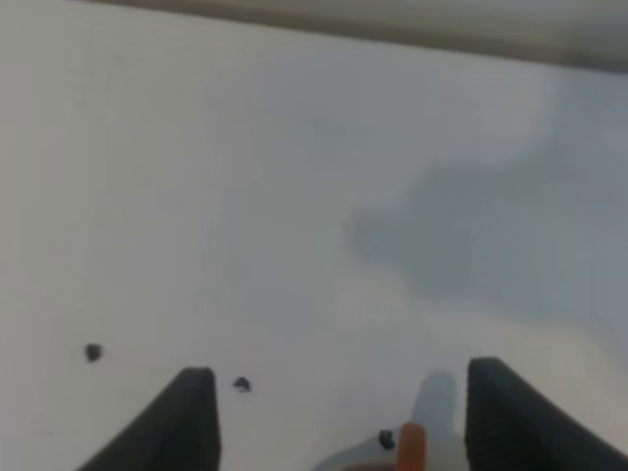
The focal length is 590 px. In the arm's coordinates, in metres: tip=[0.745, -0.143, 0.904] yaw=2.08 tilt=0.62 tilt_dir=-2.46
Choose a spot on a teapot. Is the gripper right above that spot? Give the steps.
Teapot: at (412, 444)
Where the gripper would land: (362, 377)
Offset right in the picture ~ 0.022 m
Offset up in the picture ~ -0.027 m
Picture right, in the arm's axes = (cos(yaw), sin(yaw)) = (cos(2.08), sin(2.08)) = (-0.487, 0.873)
Picture up, in the arm's axes = (-sin(yaw), cos(yaw)) = (-0.873, -0.487)
Move = offset right * picture right + offset up * picture up = 0.022 * (-0.487, 0.873) + (-0.027) * (-0.873, -0.487) = (0.013, 0.032) m
Target = tip + move = (0.745, -0.143) + (0.013, 0.032) = (0.758, -0.111) m
Distance to move = sqrt(0.013**2 + 0.032**2) = 0.035 m
Lined up (within 0.02 m)? 0.035 >= 0.02, so no
